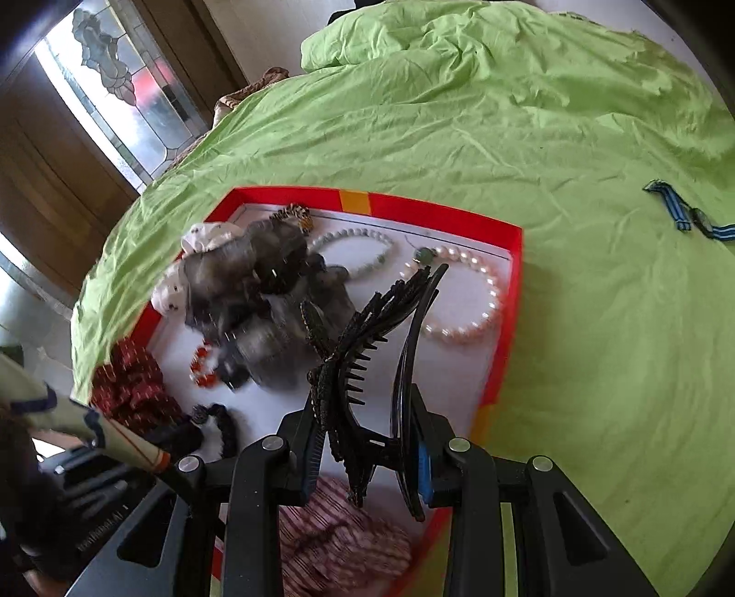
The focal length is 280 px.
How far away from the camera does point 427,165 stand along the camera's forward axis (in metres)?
0.23

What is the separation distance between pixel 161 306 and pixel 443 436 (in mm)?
199

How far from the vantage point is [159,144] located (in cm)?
63.9

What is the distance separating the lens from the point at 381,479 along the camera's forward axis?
126mm

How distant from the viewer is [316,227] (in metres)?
0.22

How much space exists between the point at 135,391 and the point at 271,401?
0.12 meters

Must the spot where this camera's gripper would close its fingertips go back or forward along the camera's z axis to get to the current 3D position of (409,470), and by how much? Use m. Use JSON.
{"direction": "back", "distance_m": 0.042}

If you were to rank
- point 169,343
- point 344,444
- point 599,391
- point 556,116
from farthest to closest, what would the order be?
point 556,116 > point 169,343 > point 599,391 > point 344,444

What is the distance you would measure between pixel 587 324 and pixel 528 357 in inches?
1.97

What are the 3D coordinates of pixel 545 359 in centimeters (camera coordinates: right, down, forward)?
(10.5, 2.5, 13.7)

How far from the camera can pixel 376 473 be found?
12.8 cm

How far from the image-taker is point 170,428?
0.437 feet

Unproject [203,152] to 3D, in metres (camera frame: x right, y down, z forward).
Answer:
(-0.296, -0.306, 0.396)

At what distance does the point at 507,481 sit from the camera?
2.47 inches

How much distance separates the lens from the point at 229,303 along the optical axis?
0.15 m

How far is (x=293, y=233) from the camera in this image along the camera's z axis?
0.17m

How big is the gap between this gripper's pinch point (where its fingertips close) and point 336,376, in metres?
0.04

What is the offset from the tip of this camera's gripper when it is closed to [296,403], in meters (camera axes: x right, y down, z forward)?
(-0.039, 0.014, 0.025)

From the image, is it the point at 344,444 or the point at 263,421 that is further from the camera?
the point at 263,421

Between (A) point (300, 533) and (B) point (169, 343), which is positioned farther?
(B) point (169, 343)

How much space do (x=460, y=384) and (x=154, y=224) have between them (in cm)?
40.8

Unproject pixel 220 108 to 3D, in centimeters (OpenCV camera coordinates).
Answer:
(-32.7, -48.1, 45.4)

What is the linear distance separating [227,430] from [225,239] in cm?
13.9

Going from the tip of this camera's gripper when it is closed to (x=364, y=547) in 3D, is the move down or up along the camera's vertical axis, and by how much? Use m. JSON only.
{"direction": "down", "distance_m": 0.055}

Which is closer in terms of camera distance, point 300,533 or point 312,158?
point 300,533

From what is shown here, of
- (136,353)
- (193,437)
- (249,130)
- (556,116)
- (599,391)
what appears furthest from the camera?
(249,130)

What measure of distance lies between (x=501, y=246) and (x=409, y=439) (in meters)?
0.14
